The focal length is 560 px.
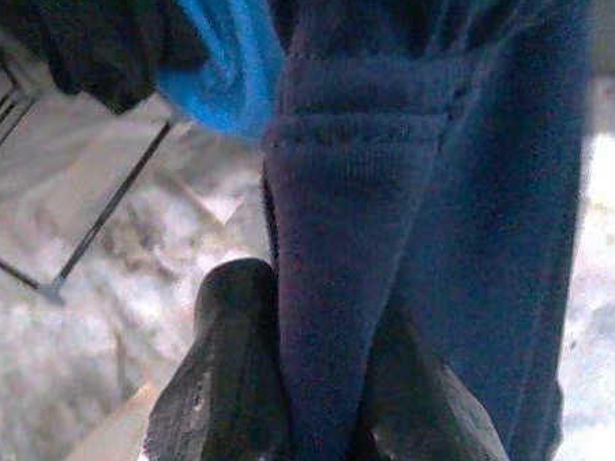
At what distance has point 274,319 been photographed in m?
0.068

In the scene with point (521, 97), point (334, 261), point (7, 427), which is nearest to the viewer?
point (334, 261)

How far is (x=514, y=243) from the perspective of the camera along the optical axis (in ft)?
0.360

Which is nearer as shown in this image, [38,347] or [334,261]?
[334,261]

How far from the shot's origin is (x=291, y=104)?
0.218ft

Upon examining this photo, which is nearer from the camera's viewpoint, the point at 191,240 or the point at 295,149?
the point at 295,149

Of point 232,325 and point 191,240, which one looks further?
point 191,240

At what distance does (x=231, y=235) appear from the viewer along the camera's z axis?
1090mm

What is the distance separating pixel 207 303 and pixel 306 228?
1.8cm

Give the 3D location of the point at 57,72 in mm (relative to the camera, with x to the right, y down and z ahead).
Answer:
(-354, -223, 764)

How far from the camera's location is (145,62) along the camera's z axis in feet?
2.547

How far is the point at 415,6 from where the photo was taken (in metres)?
0.066

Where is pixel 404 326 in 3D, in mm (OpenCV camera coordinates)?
(12, 12, 68)

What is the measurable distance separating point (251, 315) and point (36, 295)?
1285mm

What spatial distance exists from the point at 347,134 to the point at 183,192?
117.9 cm

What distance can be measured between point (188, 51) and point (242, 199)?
13.34 inches

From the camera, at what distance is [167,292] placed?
1064 millimetres

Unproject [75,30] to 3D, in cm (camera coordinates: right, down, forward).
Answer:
(-30.9, -26.6, 72.3)

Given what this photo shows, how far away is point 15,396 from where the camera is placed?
3.436 feet

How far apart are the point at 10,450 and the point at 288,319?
3.752ft

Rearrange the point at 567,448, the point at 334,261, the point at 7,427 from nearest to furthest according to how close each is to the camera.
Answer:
the point at 334,261, the point at 567,448, the point at 7,427

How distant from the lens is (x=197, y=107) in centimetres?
100.6
